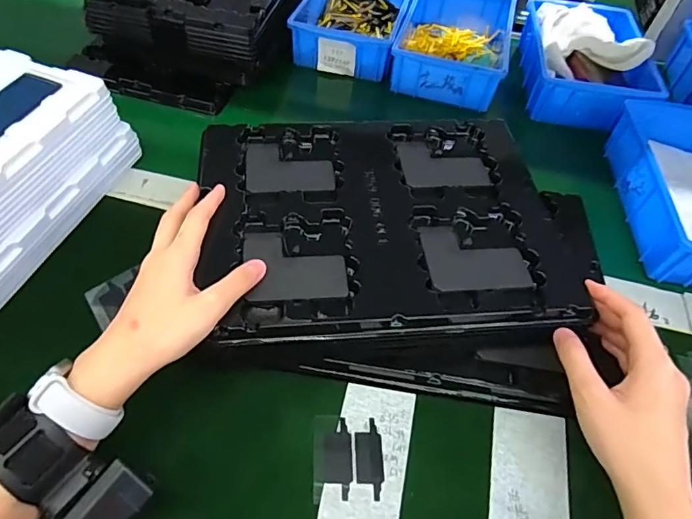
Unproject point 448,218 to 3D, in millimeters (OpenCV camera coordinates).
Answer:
(84, -36, 402)

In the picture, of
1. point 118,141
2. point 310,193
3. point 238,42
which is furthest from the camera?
point 238,42

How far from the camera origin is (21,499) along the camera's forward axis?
27.4 cm

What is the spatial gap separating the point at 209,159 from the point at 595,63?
0.497m

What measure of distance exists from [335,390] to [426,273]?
113mm

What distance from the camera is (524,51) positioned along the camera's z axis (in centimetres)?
63.9

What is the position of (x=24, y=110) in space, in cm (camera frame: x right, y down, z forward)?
(-29.2, -13.6, 40.9)

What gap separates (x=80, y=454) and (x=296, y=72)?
1.663 feet

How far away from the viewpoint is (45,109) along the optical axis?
1.341 feet

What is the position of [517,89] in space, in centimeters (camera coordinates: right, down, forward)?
(23.9, -24.0, 65.8)

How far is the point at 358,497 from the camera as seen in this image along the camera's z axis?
34.3cm

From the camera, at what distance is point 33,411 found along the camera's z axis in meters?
0.275

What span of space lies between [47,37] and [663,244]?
6.829ft

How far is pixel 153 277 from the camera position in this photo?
33.1 cm

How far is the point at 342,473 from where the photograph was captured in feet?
1.149

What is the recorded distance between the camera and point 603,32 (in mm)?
591

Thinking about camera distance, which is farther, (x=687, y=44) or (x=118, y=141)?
(x=687, y=44)

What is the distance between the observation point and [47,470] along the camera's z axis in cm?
27.6

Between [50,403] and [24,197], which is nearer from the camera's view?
[50,403]

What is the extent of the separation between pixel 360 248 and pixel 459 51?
0.394 m

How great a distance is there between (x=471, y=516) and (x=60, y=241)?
401mm

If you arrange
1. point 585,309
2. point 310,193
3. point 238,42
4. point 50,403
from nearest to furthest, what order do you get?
point 50,403
point 585,309
point 310,193
point 238,42
